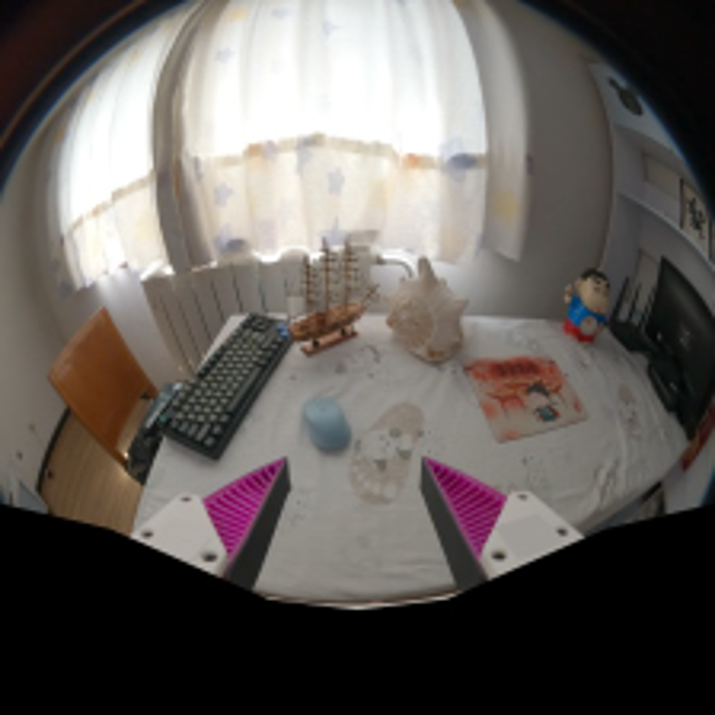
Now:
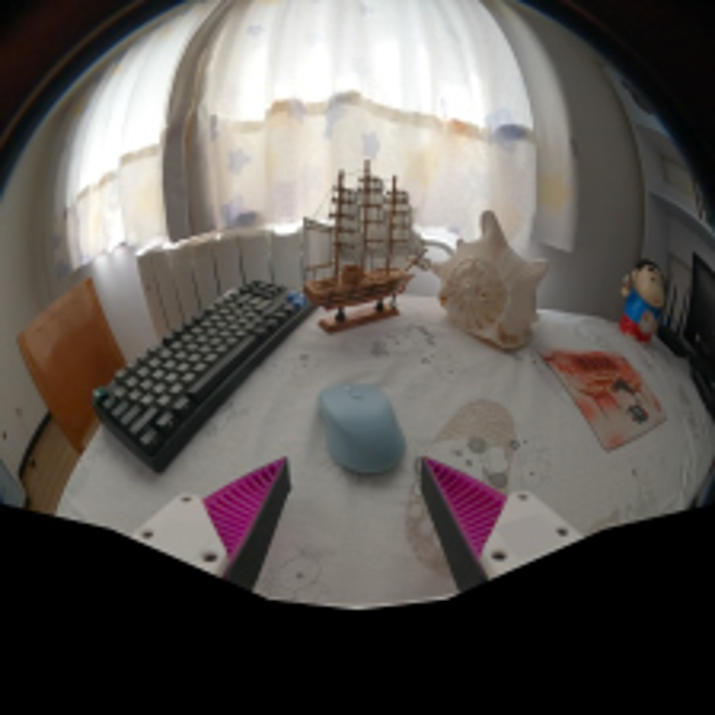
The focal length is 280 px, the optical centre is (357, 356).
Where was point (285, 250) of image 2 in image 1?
[271, 275]
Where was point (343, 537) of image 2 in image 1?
[318, 482]
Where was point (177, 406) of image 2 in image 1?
[222, 421]
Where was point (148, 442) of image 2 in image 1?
[210, 444]
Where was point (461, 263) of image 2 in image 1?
[401, 298]
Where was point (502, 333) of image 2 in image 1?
[431, 351]
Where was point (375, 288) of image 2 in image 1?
[338, 324]
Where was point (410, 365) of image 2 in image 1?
[360, 379]
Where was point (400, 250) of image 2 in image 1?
[355, 294]
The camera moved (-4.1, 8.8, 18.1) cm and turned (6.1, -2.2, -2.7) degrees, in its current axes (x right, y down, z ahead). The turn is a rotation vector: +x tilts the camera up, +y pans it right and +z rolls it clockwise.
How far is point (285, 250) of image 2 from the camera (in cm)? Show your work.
In image 1: (271, 275)
Lens distortion: too large to triangulate
Depth ≈ 62.6 cm
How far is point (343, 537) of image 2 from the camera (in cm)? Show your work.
In image 1: (318, 482)
Lens distortion: too large to triangulate
Depth ≈ 16.0 cm
